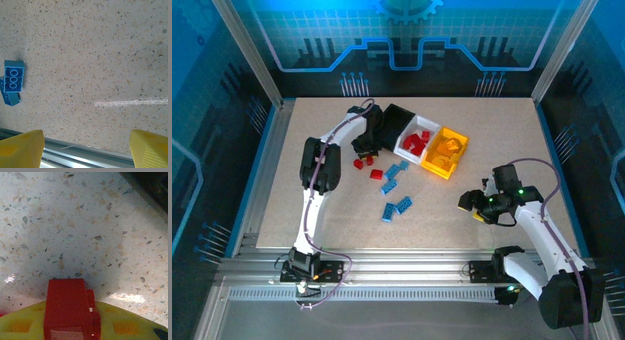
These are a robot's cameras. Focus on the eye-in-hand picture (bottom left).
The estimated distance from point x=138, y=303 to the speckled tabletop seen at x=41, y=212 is 76 mm.
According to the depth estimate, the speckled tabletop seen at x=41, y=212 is 74 mm from the camera.
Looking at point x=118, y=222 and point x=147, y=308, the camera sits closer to point x=118, y=222.
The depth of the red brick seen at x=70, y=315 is 69 mm.
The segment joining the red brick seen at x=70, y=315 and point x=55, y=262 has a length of 29 mm.
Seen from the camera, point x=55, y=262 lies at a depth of 86 mm.
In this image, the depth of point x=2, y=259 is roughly 84 mm.
